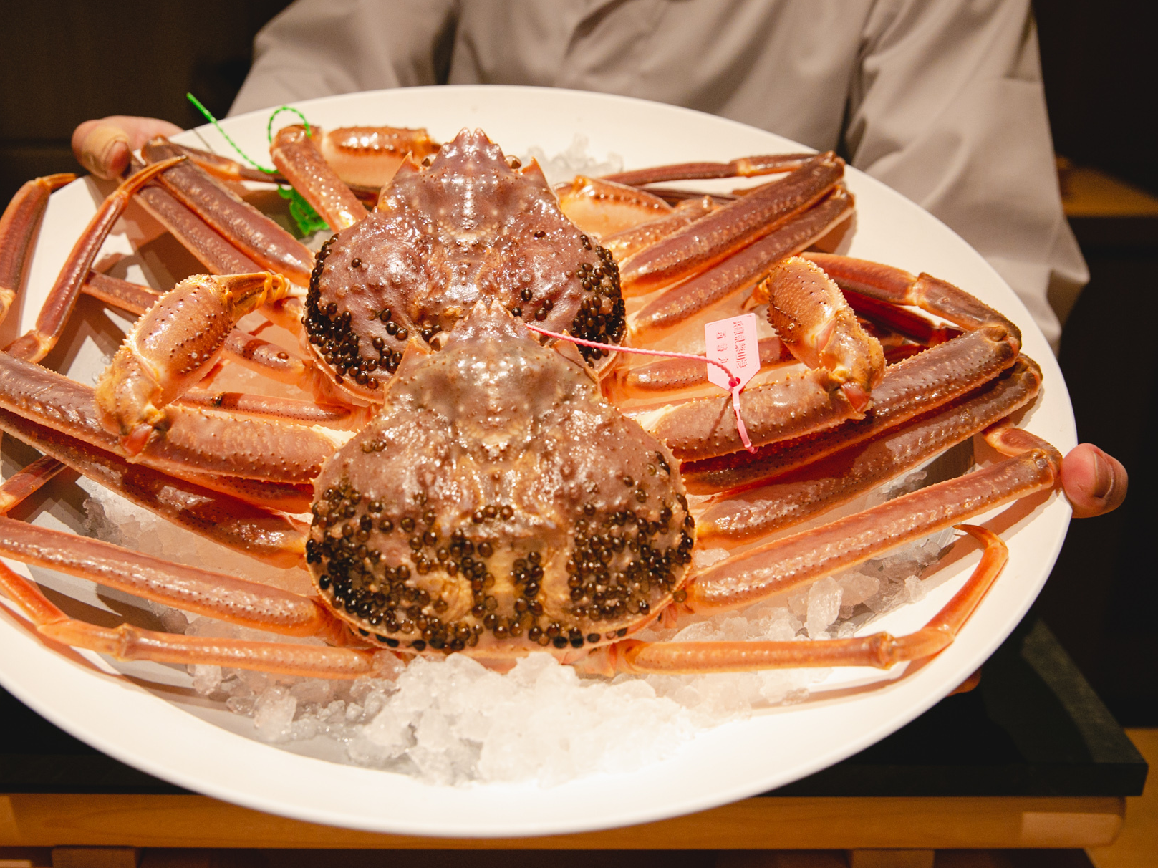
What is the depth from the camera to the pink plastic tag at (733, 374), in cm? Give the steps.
Opposite edges: (743, 314), (750, 451)
Real span across the line of sight ≈ 5.4 cm
Span in pixels = sqrt((750 - 743)^2 + (451 - 314)^2) = 137 px
Focal length ≈ 1590 px
Depth = focal length * real span / span in pixels = 1590 * 5.4 / 137 = 62.7 cm
